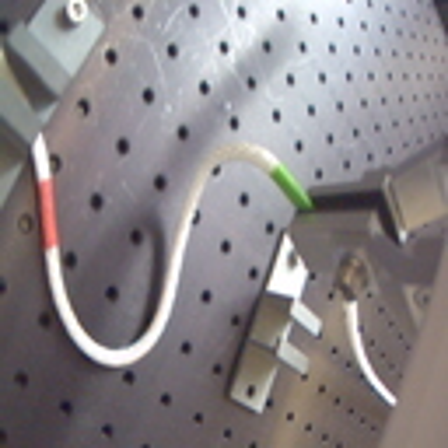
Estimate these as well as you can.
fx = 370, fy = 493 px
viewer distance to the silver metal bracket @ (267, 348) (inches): 8
